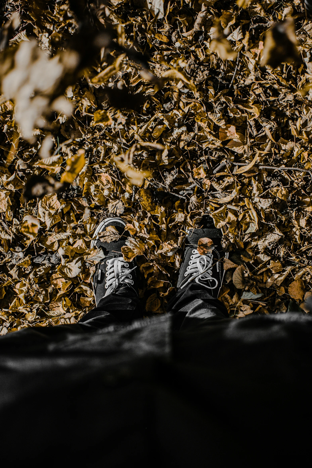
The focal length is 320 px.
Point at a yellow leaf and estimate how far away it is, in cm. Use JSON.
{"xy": [132, 172], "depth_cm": 66.3}
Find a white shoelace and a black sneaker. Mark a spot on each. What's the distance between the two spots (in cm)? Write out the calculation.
White shoelace: at (200, 269), depth ≈ 76.0 cm
Black sneaker: at (112, 259), depth ≈ 78.8 cm
Difference in the image plane ≈ 21.5 cm
Depth difference = 78.8 - 76.0 = 2.8 cm
Total distance = sqrt(difference in the image plane^2 + depth difference^2) = sqrt(21.5^2 + 2.8^2) = 21.7 cm
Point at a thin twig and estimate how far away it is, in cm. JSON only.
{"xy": [235, 70], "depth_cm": 72.5}
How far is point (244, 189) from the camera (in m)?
0.74
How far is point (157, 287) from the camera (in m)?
0.76
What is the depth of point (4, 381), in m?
0.41
